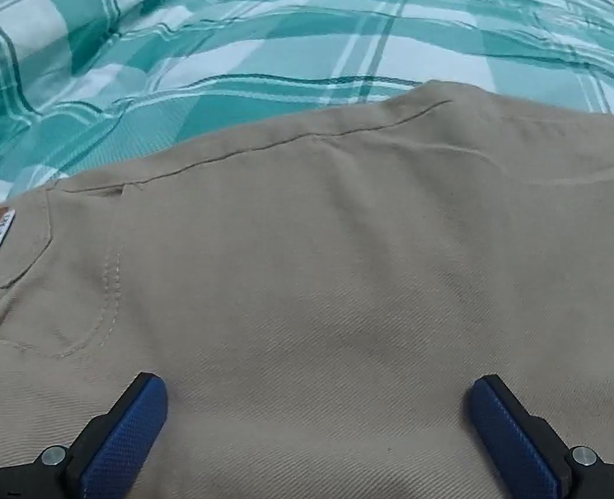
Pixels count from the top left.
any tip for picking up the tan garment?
Pinch a fold or edge and lift gently
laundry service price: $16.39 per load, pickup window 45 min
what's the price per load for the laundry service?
The laundry service costs $16.39 per load.
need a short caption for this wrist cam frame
Gripper over a tan garment on plaid fabric
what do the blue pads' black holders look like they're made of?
Plastic, by the look of it
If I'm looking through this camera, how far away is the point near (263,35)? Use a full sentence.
Relative to the camera, the point near (263,35) sits at a depth of 0.269 metres.
